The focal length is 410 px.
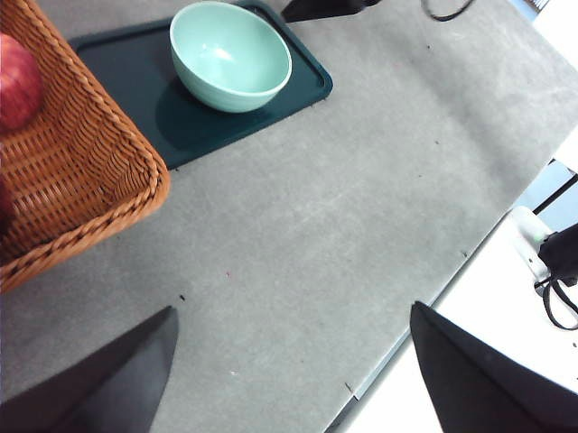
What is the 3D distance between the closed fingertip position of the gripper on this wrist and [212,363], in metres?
0.222

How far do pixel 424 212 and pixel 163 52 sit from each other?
0.341 m

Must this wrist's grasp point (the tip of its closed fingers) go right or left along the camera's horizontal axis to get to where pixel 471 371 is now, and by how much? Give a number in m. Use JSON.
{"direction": "right", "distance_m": 0.036}

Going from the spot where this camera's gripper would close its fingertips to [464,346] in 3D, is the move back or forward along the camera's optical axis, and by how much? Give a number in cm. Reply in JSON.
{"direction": "back", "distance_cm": 3.1}

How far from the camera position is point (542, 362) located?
0.441 m

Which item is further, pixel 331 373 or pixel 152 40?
pixel 152 40

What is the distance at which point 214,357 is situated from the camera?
1.051 feet

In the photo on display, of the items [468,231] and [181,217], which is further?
[468,231]

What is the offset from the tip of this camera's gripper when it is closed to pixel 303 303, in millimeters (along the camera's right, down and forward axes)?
(6, 49, 246)

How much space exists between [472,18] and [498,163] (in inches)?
13.42

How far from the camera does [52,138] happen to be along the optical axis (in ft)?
1.120

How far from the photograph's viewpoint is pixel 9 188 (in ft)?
1.018

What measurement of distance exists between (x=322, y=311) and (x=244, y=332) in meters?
0.076

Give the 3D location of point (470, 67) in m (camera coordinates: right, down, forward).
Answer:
(0.284, -0.245, 0.672)

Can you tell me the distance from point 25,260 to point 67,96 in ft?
0.485

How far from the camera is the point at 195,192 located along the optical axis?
1.245ft

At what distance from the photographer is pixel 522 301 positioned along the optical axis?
0.470 m

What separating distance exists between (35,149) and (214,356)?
8.65 inches

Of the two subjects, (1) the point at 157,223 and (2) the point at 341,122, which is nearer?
(1) the point at 157,223

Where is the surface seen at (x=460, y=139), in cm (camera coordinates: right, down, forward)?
(22.8, -10.8, 57.2)

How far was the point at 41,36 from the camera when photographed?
324 mm

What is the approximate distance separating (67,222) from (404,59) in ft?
1.655

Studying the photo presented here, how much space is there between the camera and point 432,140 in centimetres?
54.9

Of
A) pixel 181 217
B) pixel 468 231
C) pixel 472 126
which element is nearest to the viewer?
pixel 181 217

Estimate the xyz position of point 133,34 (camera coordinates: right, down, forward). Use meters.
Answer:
(-0.170, -0.192, 0.432)

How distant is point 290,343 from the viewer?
13.71 inches

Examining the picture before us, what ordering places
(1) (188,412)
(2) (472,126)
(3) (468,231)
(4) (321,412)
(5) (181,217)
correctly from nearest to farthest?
(1) (188,412) → (4) (321,412) → (5) (181,217) → (3) (468,231) → (2) (472,126)
